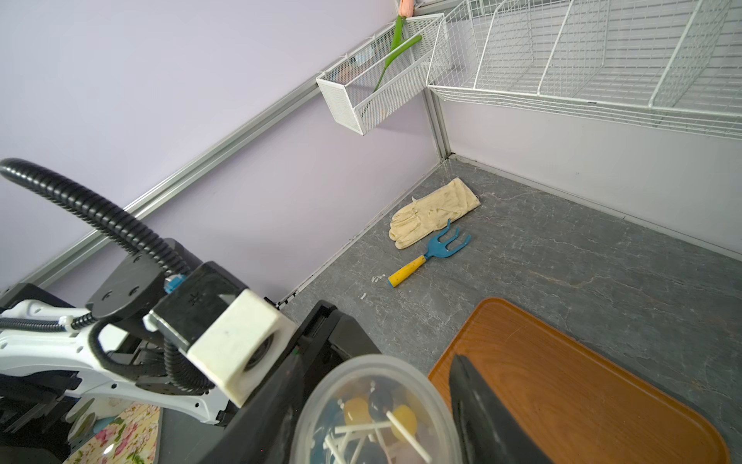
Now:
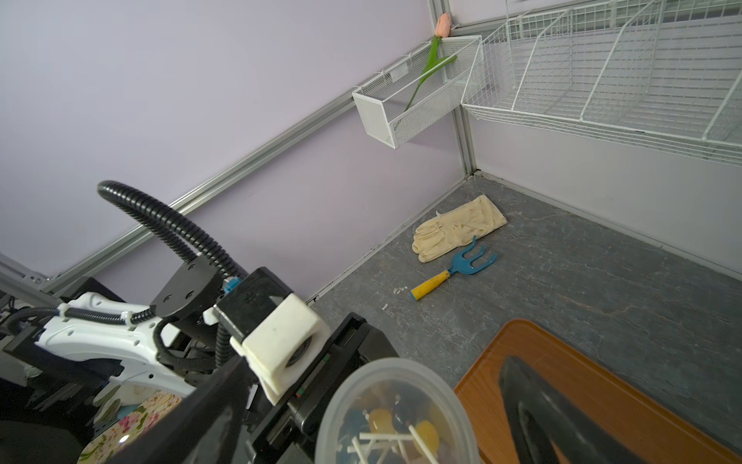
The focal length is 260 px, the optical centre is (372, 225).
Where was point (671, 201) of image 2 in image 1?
[631, 172]
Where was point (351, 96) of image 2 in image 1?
[315, 82]
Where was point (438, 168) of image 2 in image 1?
[412, 153]
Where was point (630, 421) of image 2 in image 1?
[595, 386]
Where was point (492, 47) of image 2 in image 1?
[453, 25]
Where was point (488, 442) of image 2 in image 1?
hidden
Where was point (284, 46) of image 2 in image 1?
[239, 32]
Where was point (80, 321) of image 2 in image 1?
[15, 332]
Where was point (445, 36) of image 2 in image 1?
[409, 16]
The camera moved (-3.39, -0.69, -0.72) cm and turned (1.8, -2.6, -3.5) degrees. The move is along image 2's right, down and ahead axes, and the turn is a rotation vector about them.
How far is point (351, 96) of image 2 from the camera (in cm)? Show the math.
Match in image 1: (315, 82)
Lens distortion: small, but non-square pixels can throw off triangulation
Depth by eye ~ 61.4 cm
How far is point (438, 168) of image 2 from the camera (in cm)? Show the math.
Match in image 1: (412, 153)
Lens distortion: small
Without the rotation = (412, 153) rotated by (-1.8, 2.6, 3.5) degrees = (428, 164)
Disparity in x = 428 - 438 = -10 px
Pixels from centre = 428 - 372 = 56 px
Depth = (focal length * move right - pixels from centre * move ahead) / disparity = (260 * (-3.39) - 56 * (-0.72)) / (-10) = (-881.4 - (-40.32)) / (-10) = -841.08 / (-10) = 84.1 cm
